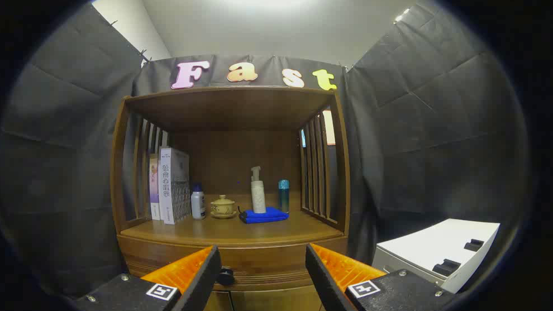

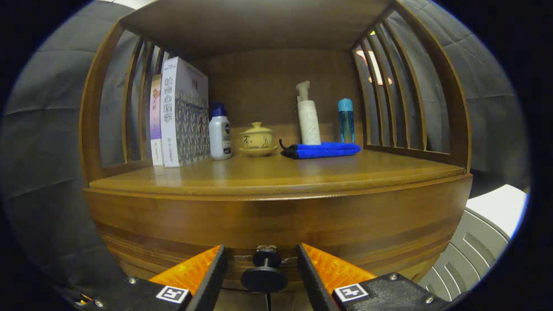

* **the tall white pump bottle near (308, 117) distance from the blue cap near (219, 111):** 19.9 centimeters
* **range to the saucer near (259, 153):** 38.4 centimeters
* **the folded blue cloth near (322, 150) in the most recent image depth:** 32.8 centimeters
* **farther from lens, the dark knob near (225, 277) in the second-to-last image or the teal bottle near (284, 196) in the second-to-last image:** the teal bottle
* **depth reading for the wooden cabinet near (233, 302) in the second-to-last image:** 26.9 centimeters
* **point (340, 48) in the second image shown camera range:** 45.5 centimeters
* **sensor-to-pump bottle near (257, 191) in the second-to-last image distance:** 60.3 centimeters
